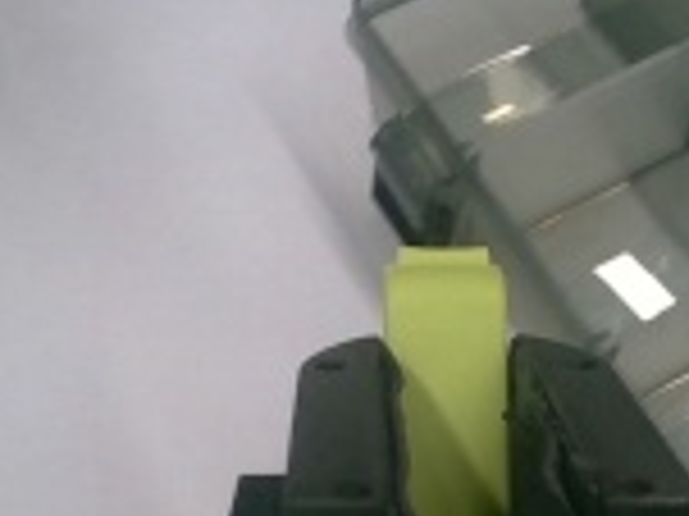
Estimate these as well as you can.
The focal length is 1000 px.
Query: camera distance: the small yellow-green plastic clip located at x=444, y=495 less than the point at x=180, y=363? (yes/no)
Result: yes
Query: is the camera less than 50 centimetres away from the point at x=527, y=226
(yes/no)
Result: yes
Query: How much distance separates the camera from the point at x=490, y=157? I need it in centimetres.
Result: 20.4 centimetres
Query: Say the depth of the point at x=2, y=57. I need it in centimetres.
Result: 28.3 centimetres
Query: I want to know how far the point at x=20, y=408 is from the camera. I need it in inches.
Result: 9.0 inches
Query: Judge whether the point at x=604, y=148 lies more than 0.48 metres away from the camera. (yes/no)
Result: no
